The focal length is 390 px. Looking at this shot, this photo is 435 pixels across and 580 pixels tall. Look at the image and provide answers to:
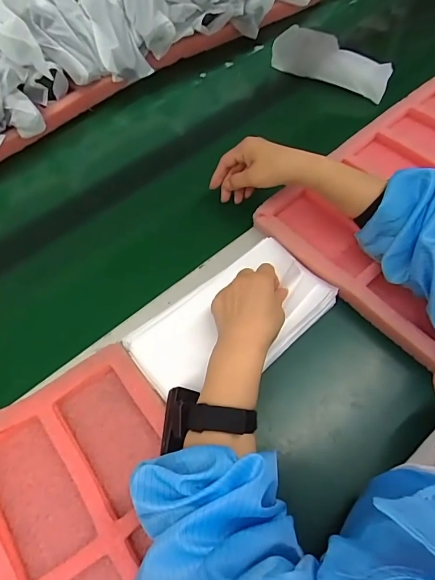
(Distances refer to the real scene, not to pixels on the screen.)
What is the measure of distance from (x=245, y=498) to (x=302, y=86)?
0.696 meters

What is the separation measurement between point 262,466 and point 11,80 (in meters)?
0.669

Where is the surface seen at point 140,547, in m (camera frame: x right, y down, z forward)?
(-0.072, 0.241, 0.368)

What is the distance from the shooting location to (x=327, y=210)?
55.0cm

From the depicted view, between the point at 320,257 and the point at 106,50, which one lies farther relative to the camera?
the point at 106,50

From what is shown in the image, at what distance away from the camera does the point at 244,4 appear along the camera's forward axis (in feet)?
2.533

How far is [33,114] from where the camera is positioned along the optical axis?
599mm

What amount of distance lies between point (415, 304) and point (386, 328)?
0.148 ft

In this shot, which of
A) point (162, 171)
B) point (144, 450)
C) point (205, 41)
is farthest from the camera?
point (205, 41)

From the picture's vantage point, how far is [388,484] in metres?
0.321

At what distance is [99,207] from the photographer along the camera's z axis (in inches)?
24.38

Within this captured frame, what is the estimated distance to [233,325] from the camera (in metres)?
0.397

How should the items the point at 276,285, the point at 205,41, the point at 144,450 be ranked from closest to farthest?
the point at 144,450
the point at 276,285
the point at 205,41

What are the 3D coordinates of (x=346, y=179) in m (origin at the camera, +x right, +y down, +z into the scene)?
(0.159, -0.137, 0.486)

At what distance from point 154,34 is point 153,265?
40.1cm

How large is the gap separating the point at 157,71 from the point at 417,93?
464 millimetres

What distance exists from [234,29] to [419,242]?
63.3 cm

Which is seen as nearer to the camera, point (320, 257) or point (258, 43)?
point (320, 257)

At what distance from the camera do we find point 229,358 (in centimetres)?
37.8

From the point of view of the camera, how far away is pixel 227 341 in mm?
388

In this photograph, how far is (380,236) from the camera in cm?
46.0

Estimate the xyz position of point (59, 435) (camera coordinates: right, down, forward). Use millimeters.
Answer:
(-166, 152, 412)

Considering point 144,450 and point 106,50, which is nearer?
point 144,450
